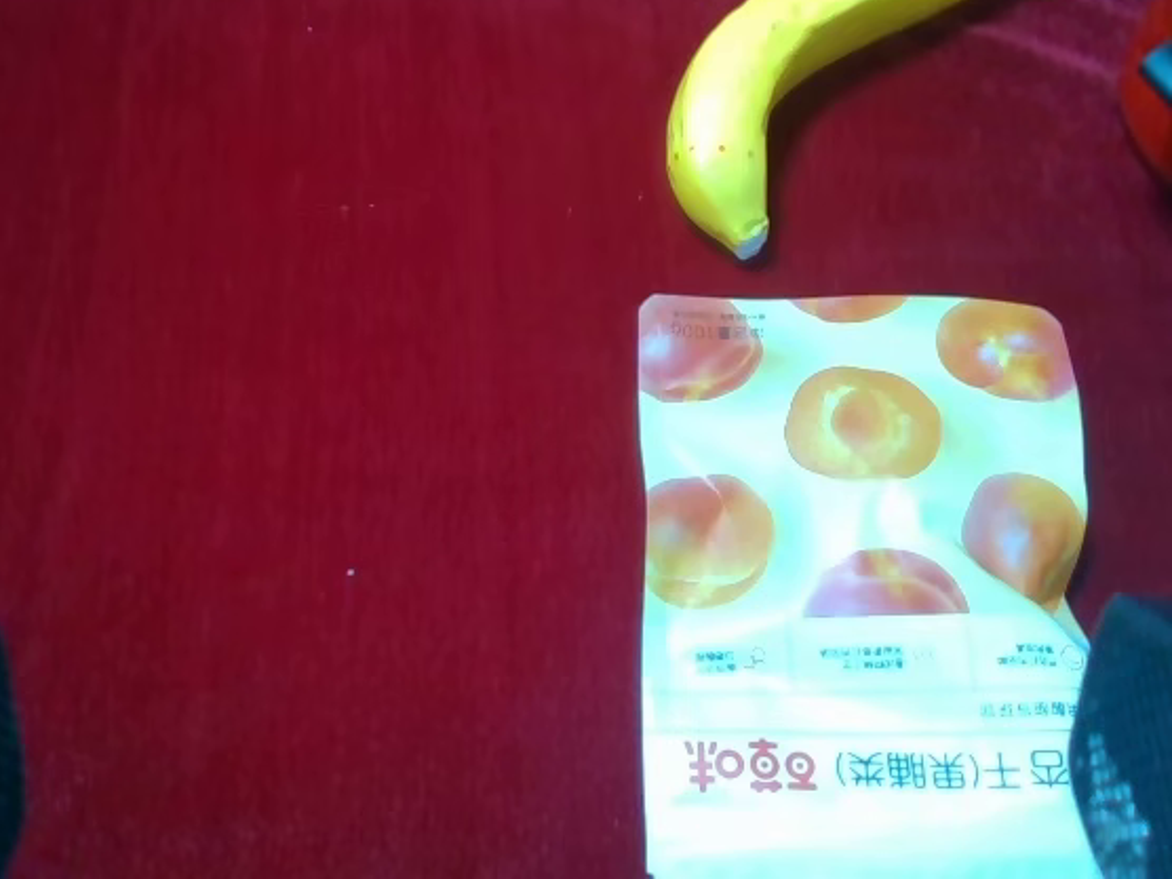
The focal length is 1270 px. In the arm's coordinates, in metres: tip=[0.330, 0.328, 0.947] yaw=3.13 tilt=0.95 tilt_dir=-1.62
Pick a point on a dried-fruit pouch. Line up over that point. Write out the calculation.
Dried-fruit pouch: at (856, 565)
Where the gripper would land: below the picture
Gap right in the picture ~ 0.108 m
Gap up in the picture ~ 0.103 m
Picture right, in the arm's axes = (cos(yaw), sin(yaw)) = (cos(3.13), sin(3.13)) = (-1.000, 0.012)
Picture up, in the arm's axes = (-sin(yaw), cos(yaw)) = (-0.012, -1.000)
Move = gap right * picture right + gap up * picture up = 0.108 * (-1.000, 0.012) + 0.103 * (-0.012, -1.000) = (-0.109, -0.102) m
Target = tip + move = (0.330, 0.328) + (-0.109, -0.102) = (0.221, 0.226) m
Distance to move = sqrt((-0.109)**2 + (-0.102)**2) = 0.149 m
Already lined up (within 0.02 m)? 0.149 >= 0.02, so no
